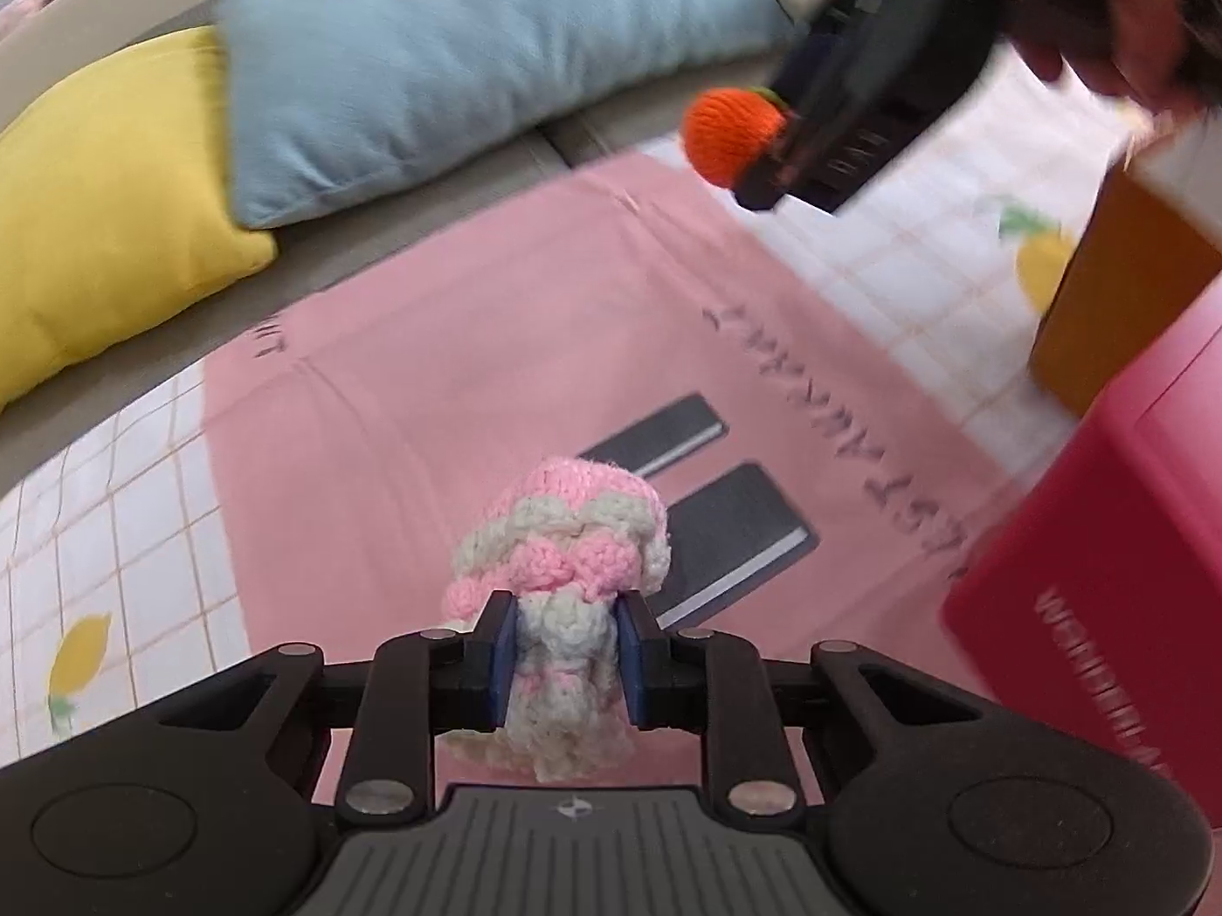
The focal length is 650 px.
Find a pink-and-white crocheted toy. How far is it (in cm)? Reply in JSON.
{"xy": [577, 533], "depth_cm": 15.0}
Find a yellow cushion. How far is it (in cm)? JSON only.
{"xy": [87, 225], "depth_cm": 30.8}
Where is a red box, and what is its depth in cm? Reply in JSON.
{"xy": [1111, 616], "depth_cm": 10.8}
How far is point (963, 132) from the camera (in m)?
0.341
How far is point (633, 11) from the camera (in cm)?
35.7
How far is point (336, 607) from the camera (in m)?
0.234
